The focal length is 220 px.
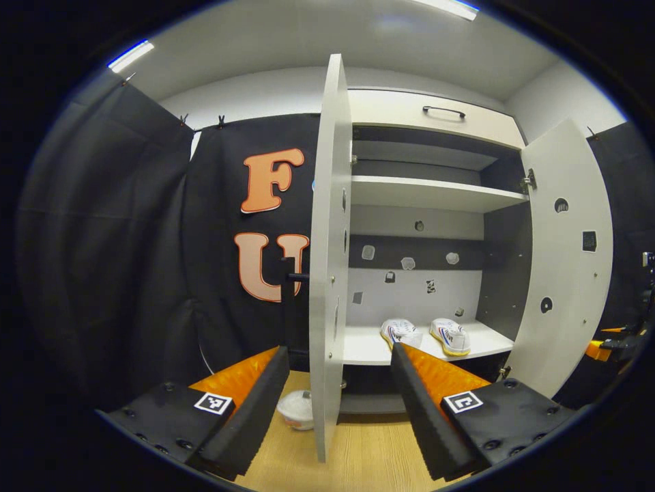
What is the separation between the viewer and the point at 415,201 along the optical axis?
60.9cm

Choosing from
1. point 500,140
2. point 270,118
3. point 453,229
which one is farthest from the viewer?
point 270,118

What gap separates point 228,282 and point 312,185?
582mm

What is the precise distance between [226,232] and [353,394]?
84.4 centimetres

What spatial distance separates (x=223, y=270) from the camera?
0.865m

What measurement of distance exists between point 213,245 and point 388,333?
780 millimetres

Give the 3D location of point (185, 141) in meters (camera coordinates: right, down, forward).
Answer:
(-0.694, -0.574, 0.777)

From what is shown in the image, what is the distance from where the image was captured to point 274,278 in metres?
0.833

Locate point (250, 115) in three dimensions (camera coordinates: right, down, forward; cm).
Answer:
(-43.5, -81.7, 95.0)

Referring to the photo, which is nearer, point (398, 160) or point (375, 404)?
point (375, 404)

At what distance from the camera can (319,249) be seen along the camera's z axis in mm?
191

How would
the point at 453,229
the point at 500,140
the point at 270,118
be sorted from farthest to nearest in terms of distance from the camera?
the point at 270,118 → the point at 453,229 → the point at 500,140

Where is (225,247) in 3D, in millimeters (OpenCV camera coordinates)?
(-437, 4, 862)

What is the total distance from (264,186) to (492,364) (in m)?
1.133

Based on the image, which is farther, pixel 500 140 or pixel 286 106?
pixel 286 106

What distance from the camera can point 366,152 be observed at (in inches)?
25.18

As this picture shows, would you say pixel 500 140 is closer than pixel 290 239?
Yes

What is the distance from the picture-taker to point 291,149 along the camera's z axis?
888 mm

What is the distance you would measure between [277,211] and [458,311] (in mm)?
824

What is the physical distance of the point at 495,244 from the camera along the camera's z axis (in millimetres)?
571

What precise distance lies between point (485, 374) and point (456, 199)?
0.650 m

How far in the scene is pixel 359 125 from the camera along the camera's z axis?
0.459 meters

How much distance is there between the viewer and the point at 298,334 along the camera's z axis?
2.695 ft
